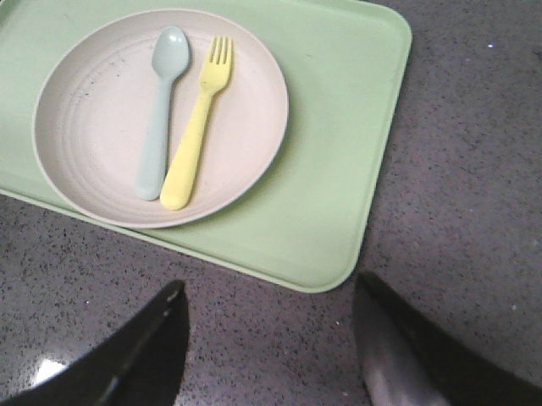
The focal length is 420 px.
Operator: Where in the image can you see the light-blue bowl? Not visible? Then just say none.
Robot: none
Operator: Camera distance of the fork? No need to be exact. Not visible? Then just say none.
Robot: 0.34 m
